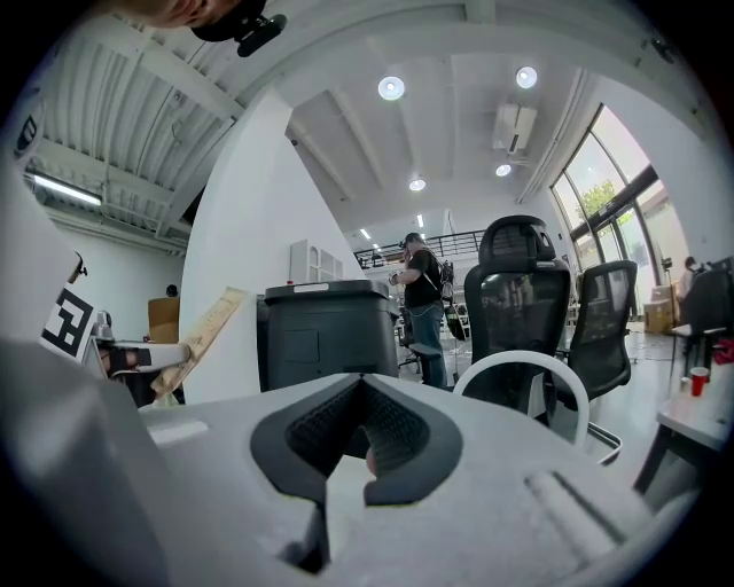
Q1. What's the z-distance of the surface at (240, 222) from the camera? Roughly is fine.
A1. Maybe 0.55 metres.

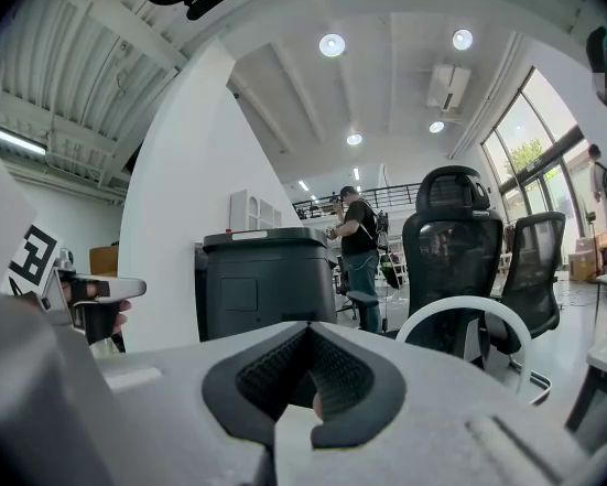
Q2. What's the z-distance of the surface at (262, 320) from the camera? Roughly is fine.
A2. Maybe 0.56 metres.

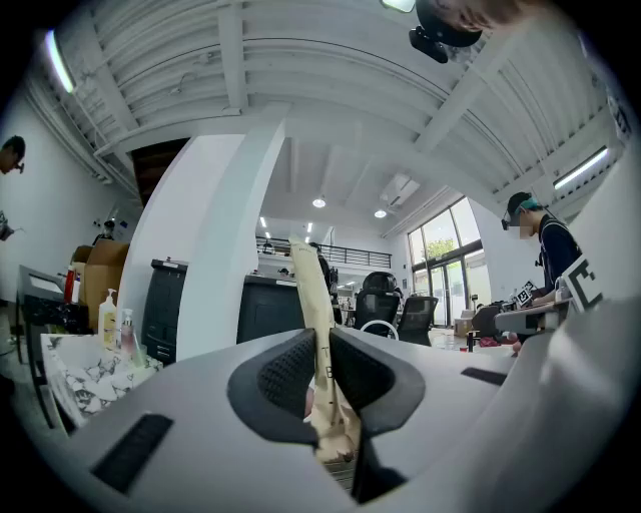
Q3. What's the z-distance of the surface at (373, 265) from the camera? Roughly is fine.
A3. Maybe 6.79 metres.

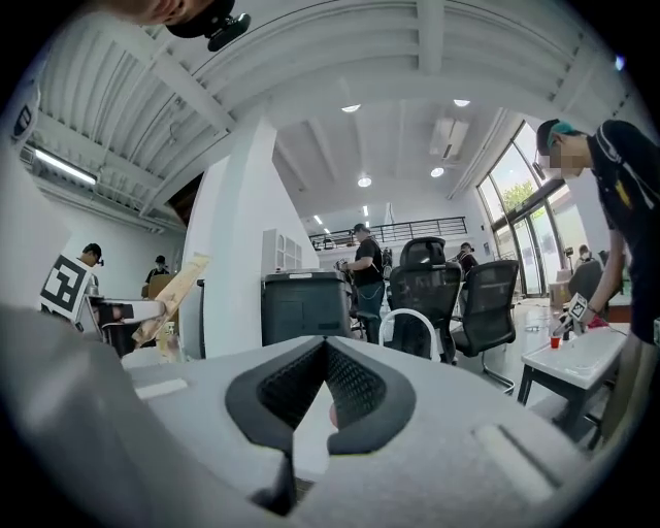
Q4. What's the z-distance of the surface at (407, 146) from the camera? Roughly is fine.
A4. Maybe 3.98 metres.

